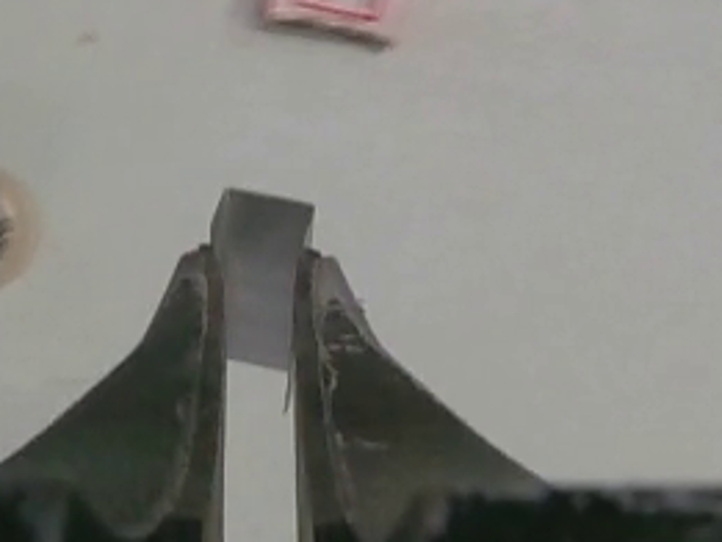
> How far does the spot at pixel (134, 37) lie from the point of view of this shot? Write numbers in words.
Thirty-two centimetres.
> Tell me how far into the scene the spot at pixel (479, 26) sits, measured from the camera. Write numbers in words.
Thirty-three centimetres.
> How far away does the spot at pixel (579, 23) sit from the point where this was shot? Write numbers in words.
Thirty-four centimetres.
